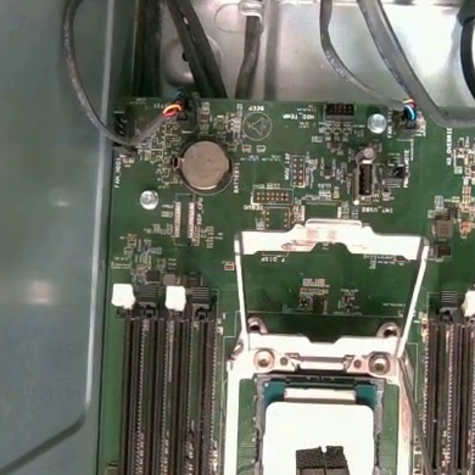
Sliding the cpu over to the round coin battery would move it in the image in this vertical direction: up.
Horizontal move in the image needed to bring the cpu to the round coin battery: left.
